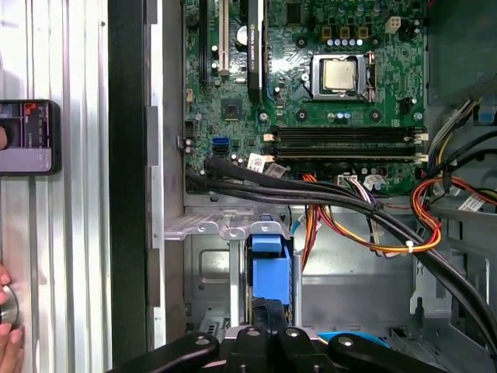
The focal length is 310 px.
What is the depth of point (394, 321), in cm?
32.8
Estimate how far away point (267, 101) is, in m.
0.310
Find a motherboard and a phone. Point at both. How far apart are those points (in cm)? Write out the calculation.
Motherboard: pixel (304, 87), depth ≈ 31.0 cm
Phone: pixel (29, 122), depth ≈ 31.9 cm
Offset in the image plane ≈ 28.8 cm
Depth offset = 31.9 − 31.0 = 0.9 cm
Distance = √(offset in the image plane² + depth offset²) = √(28.8² + 0.9²) = 28.8 cm
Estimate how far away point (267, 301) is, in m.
0.160
